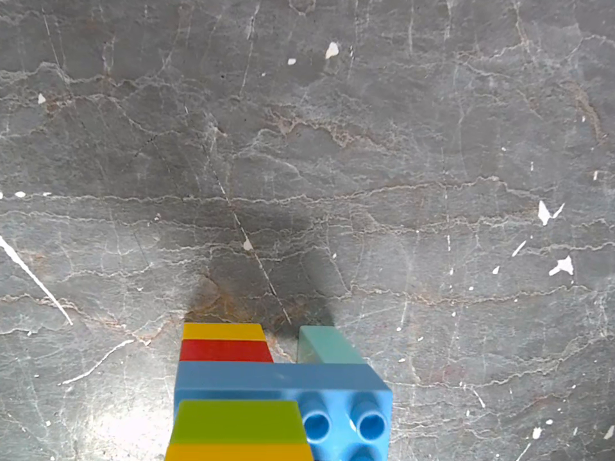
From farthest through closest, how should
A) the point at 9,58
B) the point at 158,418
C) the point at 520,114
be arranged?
the point at 520,114
the point at 158,418
the point at 9,58

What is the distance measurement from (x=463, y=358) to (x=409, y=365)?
2.4 centimetres

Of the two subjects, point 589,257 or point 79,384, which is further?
point 589,257

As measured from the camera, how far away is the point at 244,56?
0.17 m

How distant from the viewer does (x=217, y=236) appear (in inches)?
6.64

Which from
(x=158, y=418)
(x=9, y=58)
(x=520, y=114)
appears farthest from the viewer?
(x=520, y=114)

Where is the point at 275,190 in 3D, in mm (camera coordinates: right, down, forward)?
(-14, -15, 173)

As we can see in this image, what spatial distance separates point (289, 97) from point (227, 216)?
0.162 feet

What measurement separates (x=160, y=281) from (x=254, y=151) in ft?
0.20

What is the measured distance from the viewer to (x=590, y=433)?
219 mm

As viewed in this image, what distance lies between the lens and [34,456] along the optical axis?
15.7 cm

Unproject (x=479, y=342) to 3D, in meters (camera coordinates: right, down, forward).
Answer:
(0.073, 0.046, 0.201)

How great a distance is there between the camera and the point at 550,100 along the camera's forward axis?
0.649ft

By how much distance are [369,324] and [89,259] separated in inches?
4.64

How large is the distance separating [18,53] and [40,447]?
0.476ft

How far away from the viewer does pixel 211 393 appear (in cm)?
11.5

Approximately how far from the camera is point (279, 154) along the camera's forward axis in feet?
0.56

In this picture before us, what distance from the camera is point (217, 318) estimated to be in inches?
6.76

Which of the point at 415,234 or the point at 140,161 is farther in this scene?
the point at 415,234

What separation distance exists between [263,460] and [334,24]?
14.8 centimetres

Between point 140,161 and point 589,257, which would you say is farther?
point 589,257

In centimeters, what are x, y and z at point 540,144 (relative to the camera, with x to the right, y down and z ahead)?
(9.4, -3.3, 19.9)

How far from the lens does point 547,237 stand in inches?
8.02
